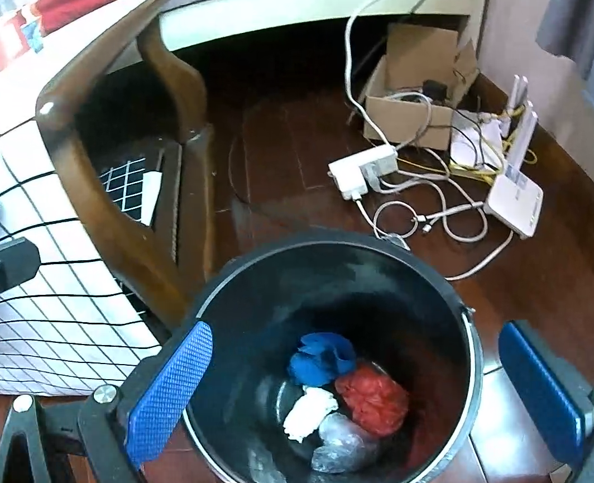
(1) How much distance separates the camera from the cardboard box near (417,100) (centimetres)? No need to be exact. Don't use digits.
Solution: seventy-one centimetres
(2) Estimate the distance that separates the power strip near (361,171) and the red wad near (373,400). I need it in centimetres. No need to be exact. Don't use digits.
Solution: forty-two centimetres
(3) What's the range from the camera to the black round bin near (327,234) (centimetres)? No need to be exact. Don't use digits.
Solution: thirty-one centimetres
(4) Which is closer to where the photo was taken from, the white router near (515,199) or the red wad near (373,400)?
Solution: the red wad
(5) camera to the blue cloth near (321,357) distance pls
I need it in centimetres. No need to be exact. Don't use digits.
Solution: forty-three centimetres
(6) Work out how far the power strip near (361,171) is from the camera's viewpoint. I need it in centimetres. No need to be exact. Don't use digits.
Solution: sixty-four centimetres
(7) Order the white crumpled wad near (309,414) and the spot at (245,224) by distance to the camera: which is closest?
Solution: the white crumpled wad near (309,414)
